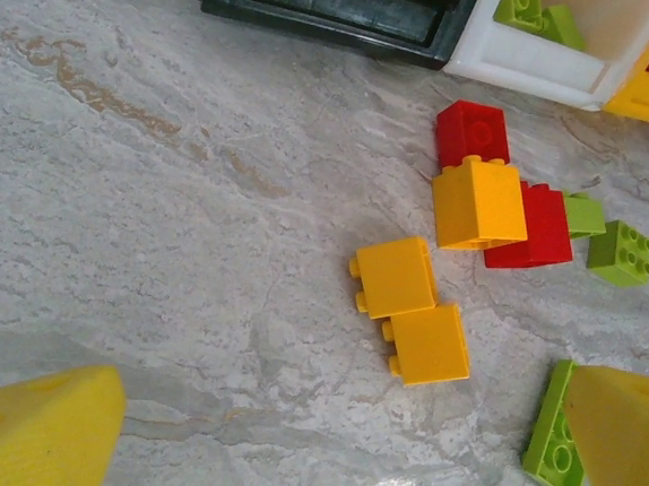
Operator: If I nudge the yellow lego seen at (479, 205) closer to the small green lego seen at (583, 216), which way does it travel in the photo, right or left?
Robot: Right
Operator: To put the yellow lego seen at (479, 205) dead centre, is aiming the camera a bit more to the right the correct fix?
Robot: Yes
